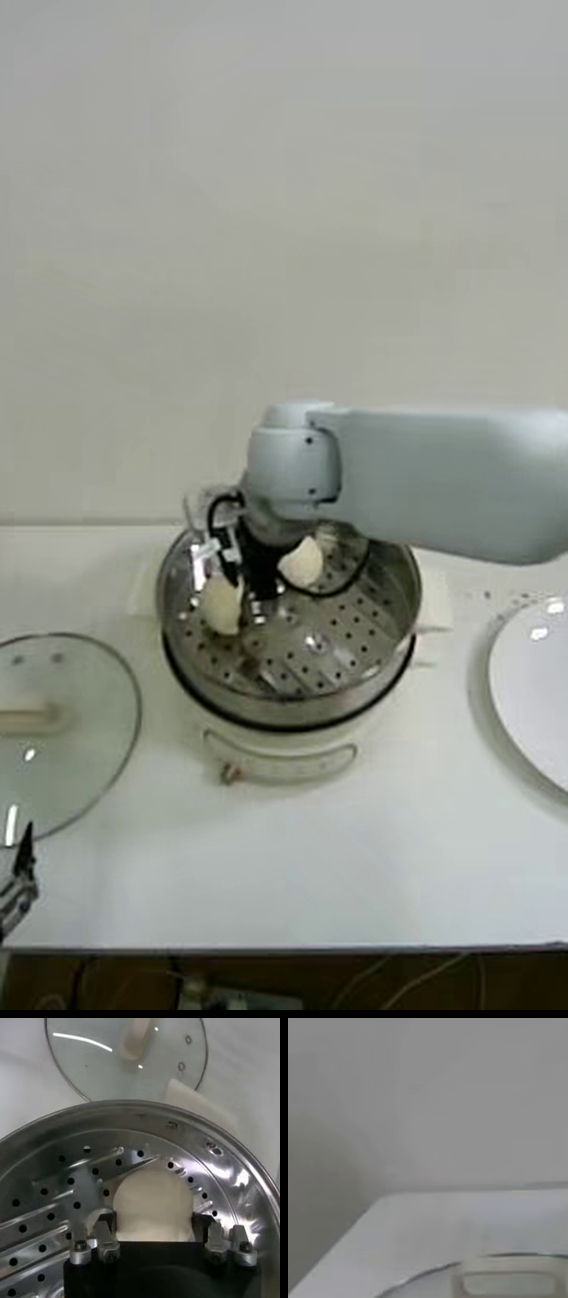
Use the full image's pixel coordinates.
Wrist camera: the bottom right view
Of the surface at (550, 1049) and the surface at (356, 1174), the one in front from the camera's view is the surface at (550, 1049).
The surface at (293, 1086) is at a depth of 811 millimetres.
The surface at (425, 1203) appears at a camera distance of 750 millimetres.
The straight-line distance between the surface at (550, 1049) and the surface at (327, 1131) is 343 millimetres.
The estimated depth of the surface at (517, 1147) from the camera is 750 millimetres.
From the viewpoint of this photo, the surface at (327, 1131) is 815 millimetres away.
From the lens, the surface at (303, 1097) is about 811 millimetres away.
